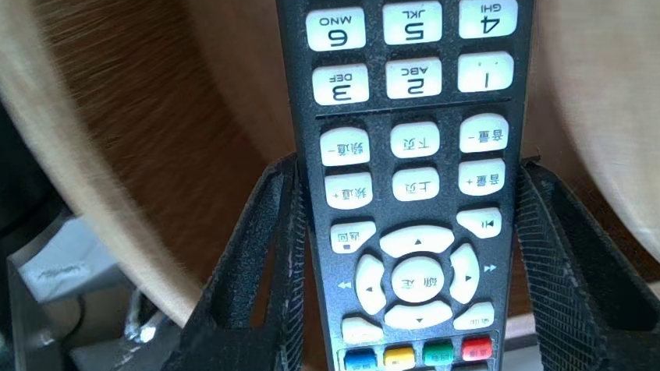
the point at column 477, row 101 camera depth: 104 mm
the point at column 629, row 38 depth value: 132 mm
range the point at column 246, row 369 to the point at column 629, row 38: 129 mm
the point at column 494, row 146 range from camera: 108 mm
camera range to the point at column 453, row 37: 99 mm
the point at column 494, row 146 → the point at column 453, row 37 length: 25 mm
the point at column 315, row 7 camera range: 98 mm
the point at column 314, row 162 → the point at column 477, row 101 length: 37 mm
